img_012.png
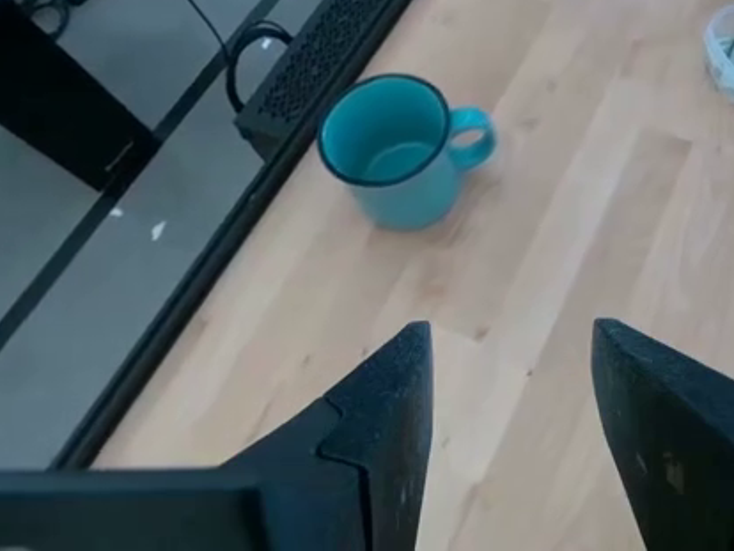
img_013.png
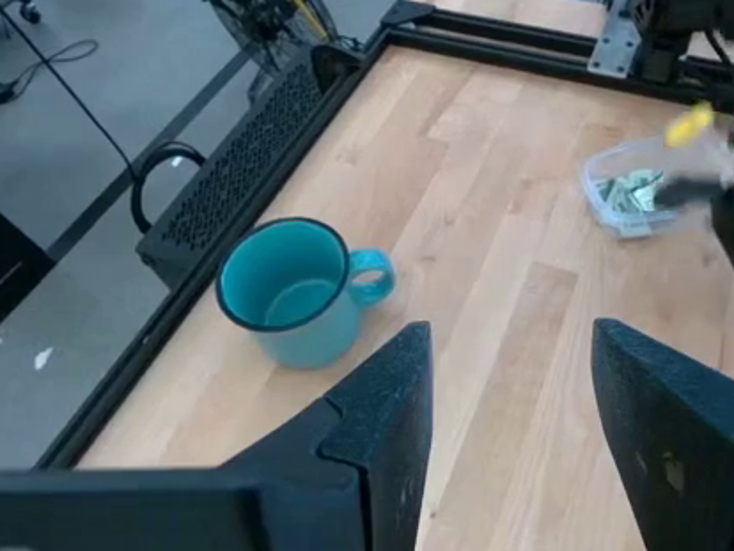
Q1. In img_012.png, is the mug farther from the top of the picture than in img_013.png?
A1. no

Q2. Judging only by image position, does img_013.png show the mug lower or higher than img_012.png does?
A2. lower

